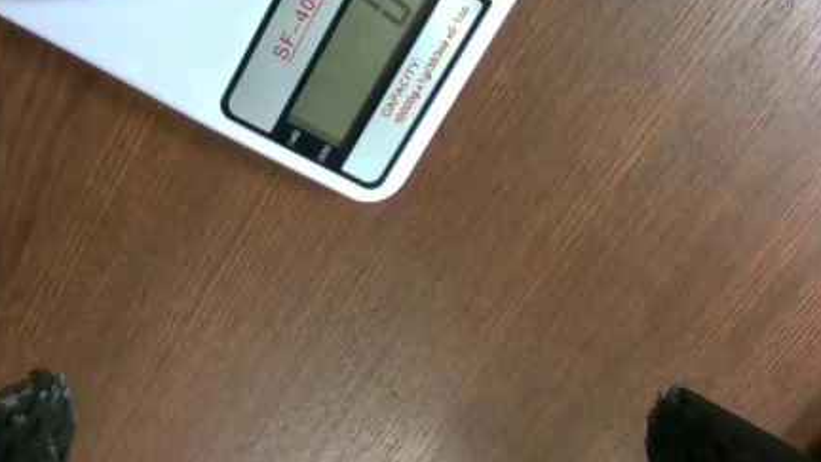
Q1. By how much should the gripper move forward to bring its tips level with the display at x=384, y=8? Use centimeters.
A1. approximately 11.4 centimeters

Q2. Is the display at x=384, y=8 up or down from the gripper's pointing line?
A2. up

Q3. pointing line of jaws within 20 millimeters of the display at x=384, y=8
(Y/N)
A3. N

